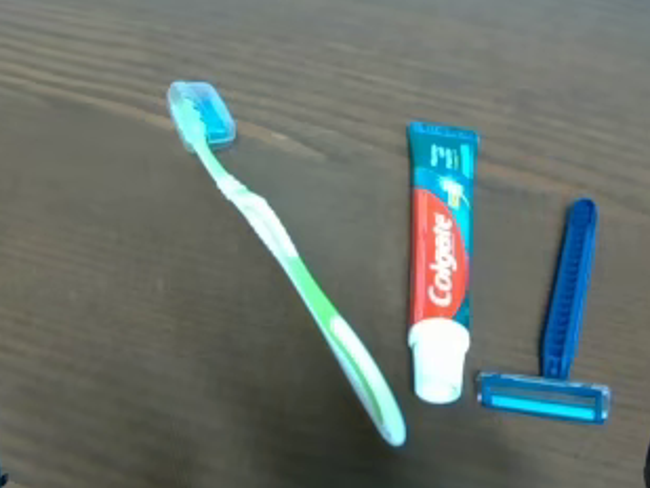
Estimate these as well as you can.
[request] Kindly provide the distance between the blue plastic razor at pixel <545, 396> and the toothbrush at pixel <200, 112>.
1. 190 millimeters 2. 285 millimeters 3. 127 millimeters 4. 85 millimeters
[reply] 1
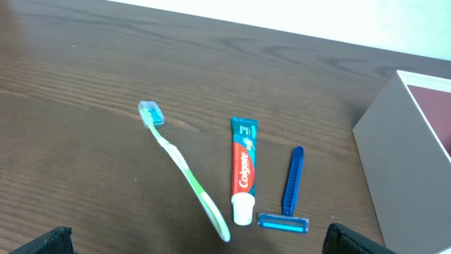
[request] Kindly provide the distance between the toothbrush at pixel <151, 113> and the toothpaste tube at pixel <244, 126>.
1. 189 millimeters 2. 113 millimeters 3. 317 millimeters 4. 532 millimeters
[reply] 2
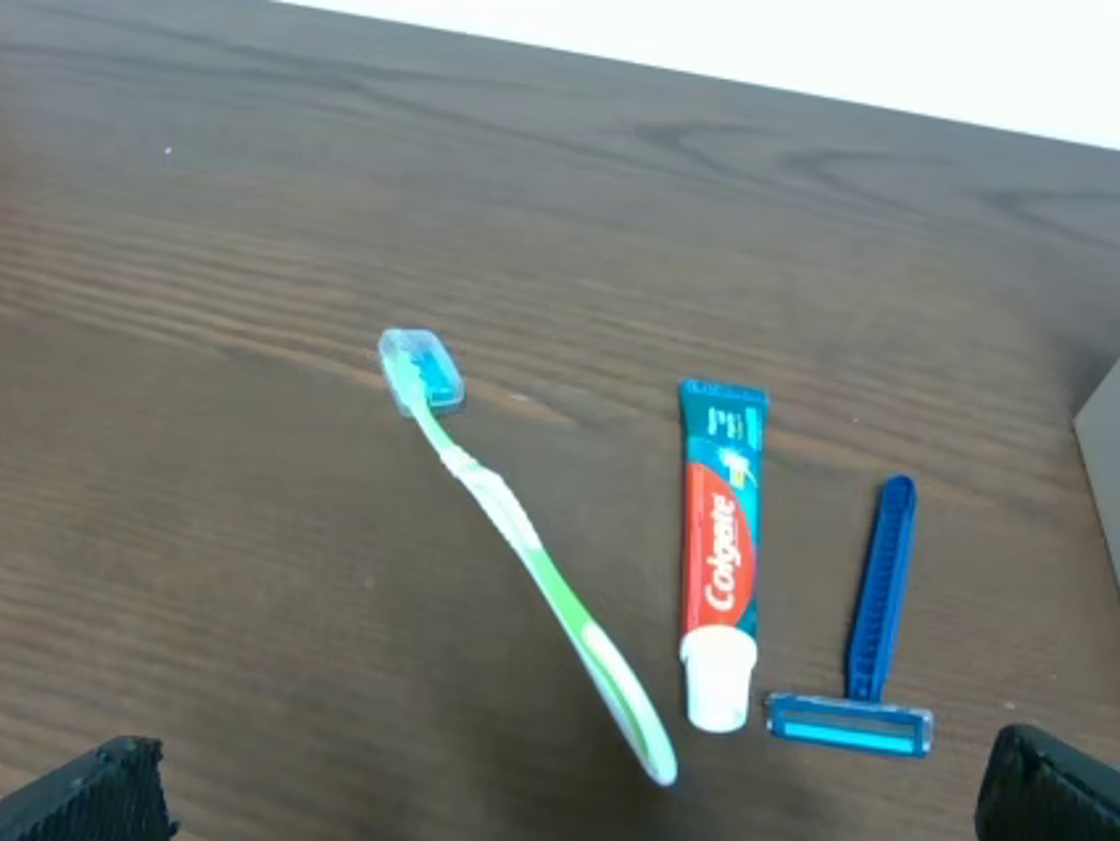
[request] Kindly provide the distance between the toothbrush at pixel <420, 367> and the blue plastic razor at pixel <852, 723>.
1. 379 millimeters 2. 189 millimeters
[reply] 2
